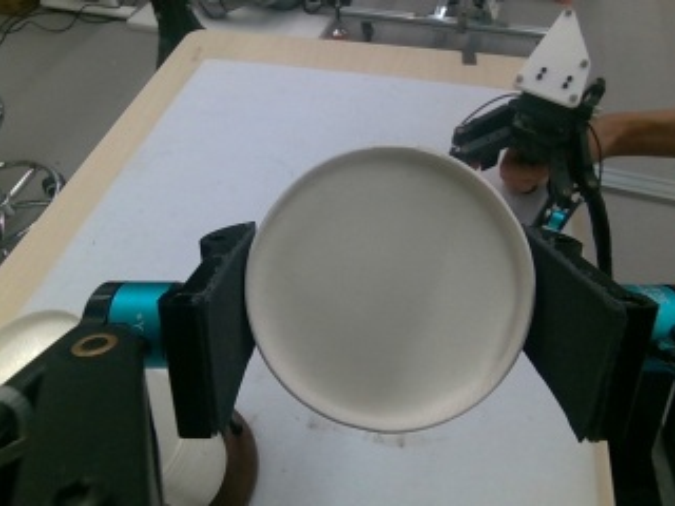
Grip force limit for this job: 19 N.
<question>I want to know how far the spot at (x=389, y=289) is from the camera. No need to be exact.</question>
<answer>0.09m</answer>
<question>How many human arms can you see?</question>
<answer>One human arm is visible.</answer>
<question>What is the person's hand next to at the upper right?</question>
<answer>The hand is next to a black robotic gripper with a white plate-like piece on top.</answer>
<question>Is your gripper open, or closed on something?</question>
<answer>It is closed on a round, off-white plate.</answer>
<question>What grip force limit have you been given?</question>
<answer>19 N</answer>
